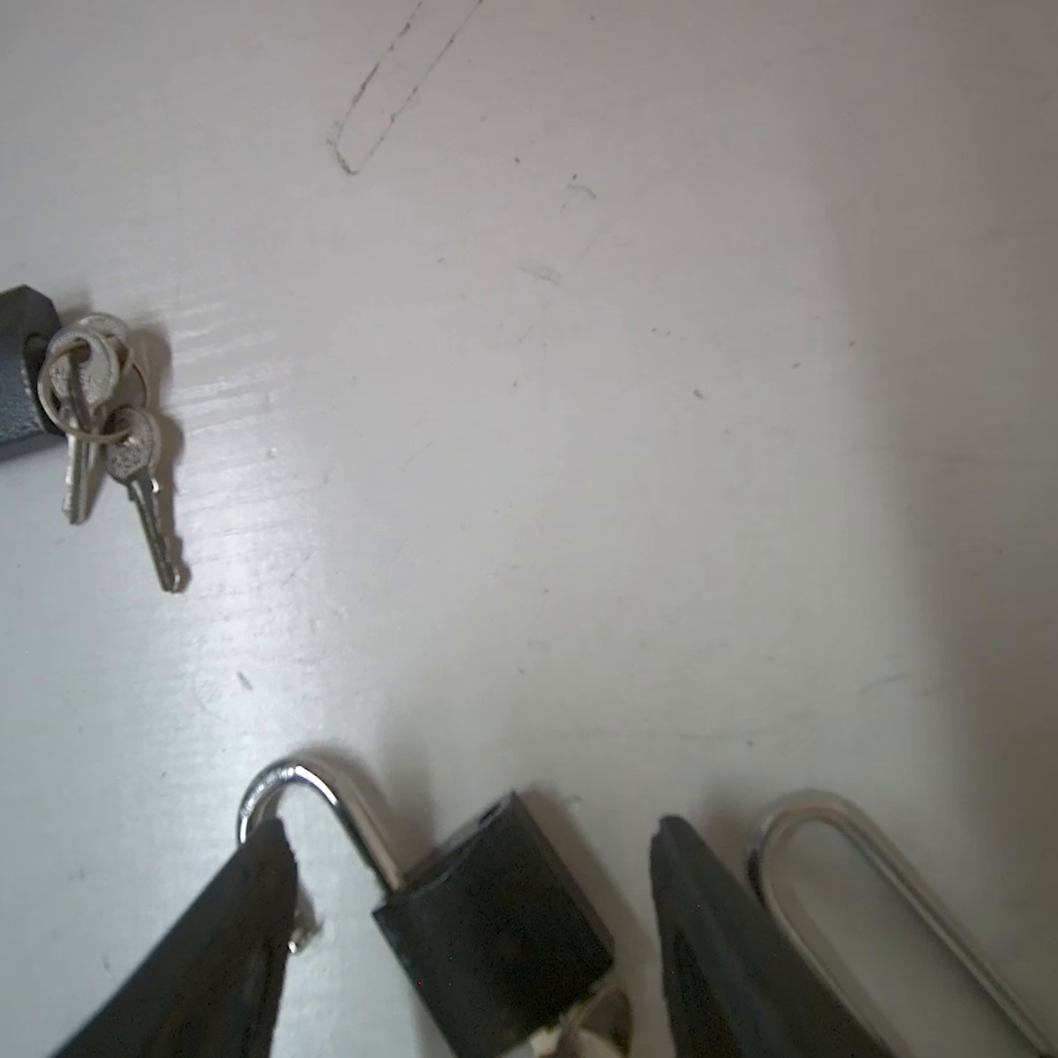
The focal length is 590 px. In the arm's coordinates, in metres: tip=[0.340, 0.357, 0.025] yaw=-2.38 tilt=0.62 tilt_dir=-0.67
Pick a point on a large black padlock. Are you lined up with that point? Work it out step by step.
Large black padlock: at (489, 923)
Spot straight below the gripper: (470, 836)
Offset right in the picture ≈ 0.003 m
Offset up in the picture ≈ -0.013 m
Picture right, in the arm's axes = (cos(yaw), sin(yaw)) = (cos(-2.38), sin(-2.38)) = (-0.724, -0.690)
Picture up, in the arm's axes = (-sin(yaw), cos(yaw)) = (0.690, -0.724)
Move = offset right × picture right + offset up × picture up = 0.003 × (-0.724, -0.690) + (-0.013) × (0.690, -0.724) = (-0.011, 0.007) m
Target = tip + move = (0.340, 0.357) + (-0.011, 0.007) = (0.329, 0.364) m
Distance to move = √((-0.011)² + 0.007²) = 0.013 m
Lined up (within 0.02 m)? 0.013 < 0.02, so yes
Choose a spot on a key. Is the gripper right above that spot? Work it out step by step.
Key: at (130, 457)
Spot straight below the gripper: (470, 836)
Offset right in the picture ≈ -0.074 m
Offset up in the picture ≈ 0.067 m
Picture right, in the arm's axes = (cos(yaw), sin(yaw)) = (cos(-2.38), sin(-2.38)) = (-0.724, -0.690)
Picture up, in the arm's axes = (-sin(yaw), cos(yaw)) = (0.690, -0.724)
Move = offset right × picture right + offset up × picture up = -0.074 × (-0.724, -0.690) + 0.067 × (0.690, -0.724) = (0.100, 0.003) m
Target = tip + move = (0.340, 0.357) + (0.100, 0.003) = (0.440, 0.360) m
Distance to move = √(0.100² + 0.003²) = 0.100 m
Lined up (within 0.02 m)? 0.100 ≥ 0.02, so no
